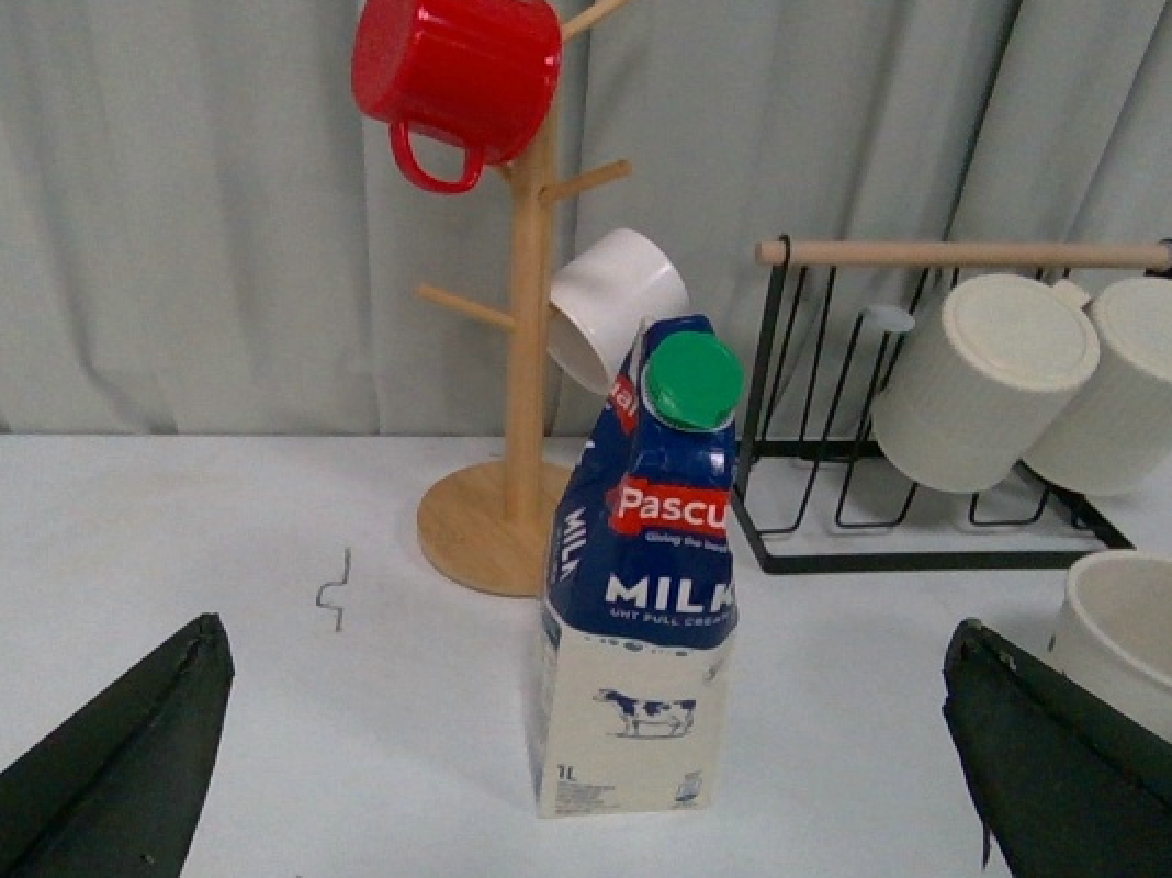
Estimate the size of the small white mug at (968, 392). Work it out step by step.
True size ≈ 12.6 cm
Edges: (903, 469), (1065, 281)
Size in the image = sqrt((1065 - 903)^2 + (469 - 281)^2) = 248 px
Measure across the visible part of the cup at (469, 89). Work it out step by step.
True size ≈ 9.0 cm
Edges: (354, 51), (545, 114)
Size in the image = sqrt((545 - 354)^2 + (114 - 51)^2) = 201 px
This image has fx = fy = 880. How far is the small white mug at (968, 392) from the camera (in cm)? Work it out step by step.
Depth = focal length * true size / size in the image = 880 * 12.6 / 248 = 44.7 cm
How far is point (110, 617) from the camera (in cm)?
47.1
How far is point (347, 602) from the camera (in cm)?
48.5
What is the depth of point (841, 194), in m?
0.532
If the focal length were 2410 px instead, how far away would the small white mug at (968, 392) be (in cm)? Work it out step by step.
Depth = focal length * true size / size in the image = 2410 * 12.6 / 248 = 122.4 cm
